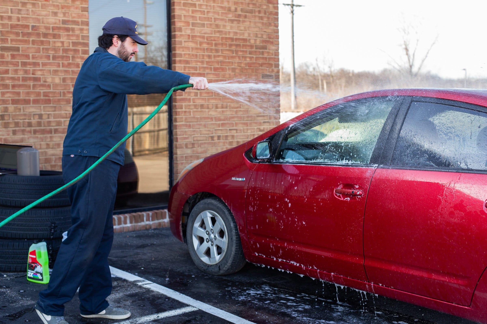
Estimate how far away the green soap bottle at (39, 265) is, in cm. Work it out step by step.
Edge pixels: (40, 242), (40, 283)
True size ≈ 35.6 cm
Size in the image = 283 - 242 = 41 px
Focal length ≈ 530 px
Distance from the camera = focal length × true size / size in the image = 530 × 35.6 / 41 = 460.2 cm
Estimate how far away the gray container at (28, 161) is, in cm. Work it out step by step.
Edge pixels: (28, 146), (28, 175)
True size ≈ 27.1 cm
Size in the image = 175 - 146 = 29 px
Distance from the camera = focal length × true size / size in the image = 530 × 27.1 / 29 = 495.3 cm
